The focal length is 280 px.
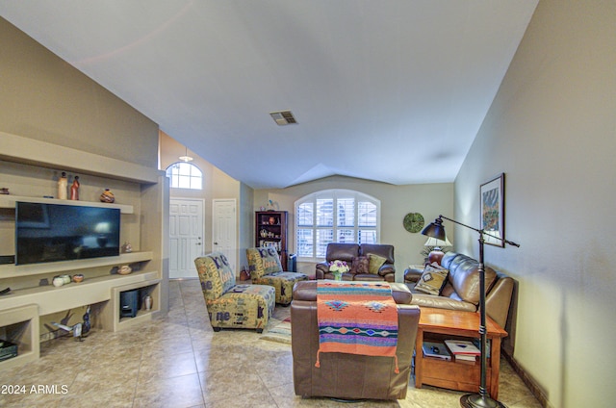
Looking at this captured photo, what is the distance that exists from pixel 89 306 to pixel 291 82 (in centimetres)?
373

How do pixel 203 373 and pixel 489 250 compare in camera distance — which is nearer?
pixel 203 373

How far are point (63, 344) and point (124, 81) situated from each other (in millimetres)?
3173

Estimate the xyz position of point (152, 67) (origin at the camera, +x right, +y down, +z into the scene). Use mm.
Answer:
(-1719, -1506, 3080)

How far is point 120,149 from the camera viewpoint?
4.02 m

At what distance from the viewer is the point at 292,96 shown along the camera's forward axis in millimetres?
3289

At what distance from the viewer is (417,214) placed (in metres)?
6.41

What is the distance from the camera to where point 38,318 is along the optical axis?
284 centimetres

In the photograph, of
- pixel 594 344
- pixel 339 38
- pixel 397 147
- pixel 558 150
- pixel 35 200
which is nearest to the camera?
pixel 594 344

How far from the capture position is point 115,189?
13.5ft

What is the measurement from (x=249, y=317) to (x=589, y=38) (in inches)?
152

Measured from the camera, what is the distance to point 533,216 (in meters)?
2.32

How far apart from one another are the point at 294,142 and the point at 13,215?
3.53 metres

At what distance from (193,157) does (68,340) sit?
4607mm

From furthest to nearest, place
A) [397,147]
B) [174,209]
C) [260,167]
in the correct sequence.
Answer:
1. [174,209]
2. [260,167]
3. [397,147]

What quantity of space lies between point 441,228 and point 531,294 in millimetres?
877

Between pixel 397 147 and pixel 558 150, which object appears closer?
pixel 558 150

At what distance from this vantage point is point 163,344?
10.4 ft

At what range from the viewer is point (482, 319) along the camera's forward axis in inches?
79.8

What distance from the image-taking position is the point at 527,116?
2.45 m

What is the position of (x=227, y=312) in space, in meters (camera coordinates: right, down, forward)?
(-1.01, 1.37, 3.51)

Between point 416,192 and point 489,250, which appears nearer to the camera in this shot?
point 489,250

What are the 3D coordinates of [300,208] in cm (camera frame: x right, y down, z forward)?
(-19, 11, 732)
